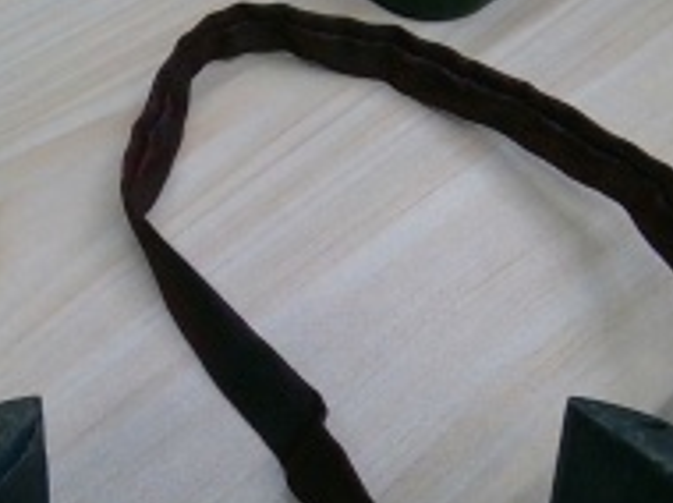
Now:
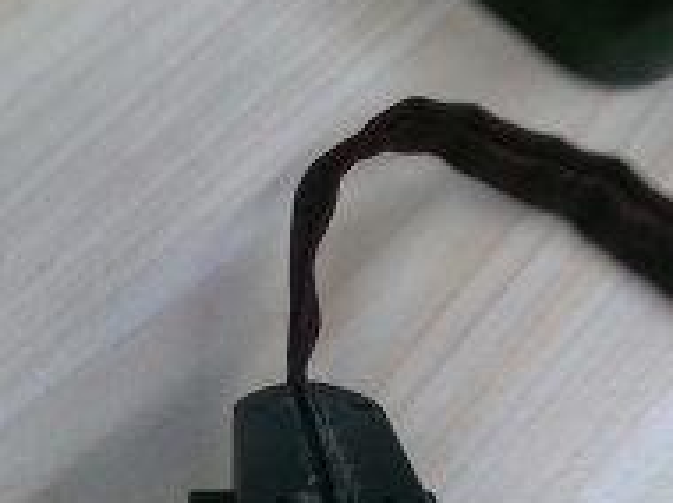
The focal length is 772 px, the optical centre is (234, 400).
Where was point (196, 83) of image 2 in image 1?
[144, 11]
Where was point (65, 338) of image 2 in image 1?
[27, 132]
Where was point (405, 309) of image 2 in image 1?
[262, 127]
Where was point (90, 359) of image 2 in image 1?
[40, 143]
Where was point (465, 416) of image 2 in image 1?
[296, 187]
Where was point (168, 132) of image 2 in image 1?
[120, 34]
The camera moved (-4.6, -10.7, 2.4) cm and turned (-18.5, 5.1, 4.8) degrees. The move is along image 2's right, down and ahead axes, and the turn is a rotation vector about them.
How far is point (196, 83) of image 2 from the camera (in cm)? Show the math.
Same point in image 1: (144, 11)
Lens distortion: small
With the camera's turn undone = (144, 11) rotated by (18.5, -5.1, -4.8) degrees = (-16, -375)
Shift in y = -375 - 83 = -458 px
Pixels from centre = -375 - 400 = -775 px
Depth = (focal length × move down - pixels from centre × move ahead) / shift = (772 × (-10.7) - (-775) × 2.4) / (-458) = (-8260.4 - (-1860)) / (-458) = -6400.4 / (-458) = 14.0 cm
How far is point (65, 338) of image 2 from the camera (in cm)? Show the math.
Same point in image 1: (27, 132)
Lens distortion: small
With the camera's turn undone = (27, 132) rotated by (18.5, -5.1, -4.8) degrees = (-136, -184)
Shift in y = -184 - 338 = -522 px
Pixels from centre = -184 - 400 = -584 px
Depth = (focal length × move down - pixels from centre × move ahead) / shift = (772 × (-10.7) - (-584) × 2.4) / (-522) = (-8260.4 - (-1401.6)) / (-522) = -6858.8 / (-522) = 13.1 cm
